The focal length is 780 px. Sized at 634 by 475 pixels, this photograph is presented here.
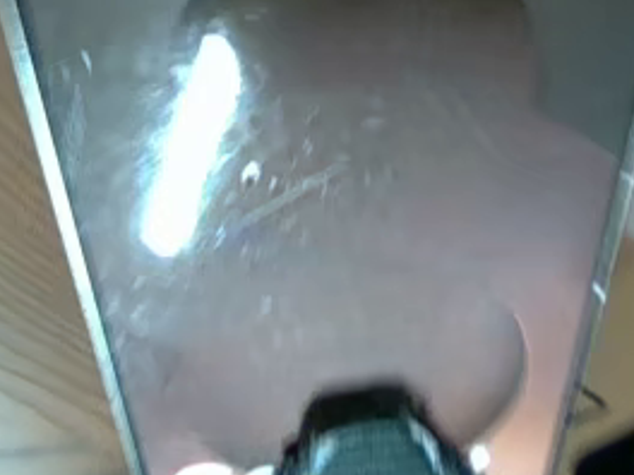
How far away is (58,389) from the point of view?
36.4 cm

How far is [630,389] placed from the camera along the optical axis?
37.26 inches

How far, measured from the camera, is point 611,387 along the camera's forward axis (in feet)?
3.123

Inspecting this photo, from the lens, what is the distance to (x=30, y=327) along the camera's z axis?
317 millimetres

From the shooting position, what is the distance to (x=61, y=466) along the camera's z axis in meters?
0.420

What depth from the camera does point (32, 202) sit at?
0.268 metres

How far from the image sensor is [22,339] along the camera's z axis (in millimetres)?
320

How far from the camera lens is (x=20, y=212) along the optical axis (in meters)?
0.268
